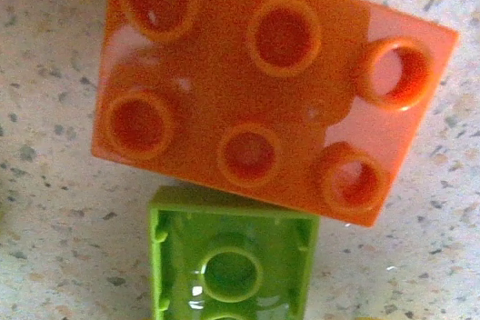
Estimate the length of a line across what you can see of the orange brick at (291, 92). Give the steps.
Physical span ≈ 4.8 cm
Endpoints: (103, 43), (418, 126)
Span in the image = sqrt((418 - 103)^2 + (126 - 43)^2) = 326 px
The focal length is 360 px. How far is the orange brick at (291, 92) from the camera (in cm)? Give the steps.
Distance = focal length * physical span / span in the image = 360 * 4.8 / 326 = 5.3 cm
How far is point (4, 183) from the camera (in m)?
0.077
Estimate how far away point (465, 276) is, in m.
0.087
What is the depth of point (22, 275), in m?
0.086
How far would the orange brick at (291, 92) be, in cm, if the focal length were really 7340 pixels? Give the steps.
Distance = focal length * physical span / span in the image = 7340 * 4.8 / 326 = 108.1 cm
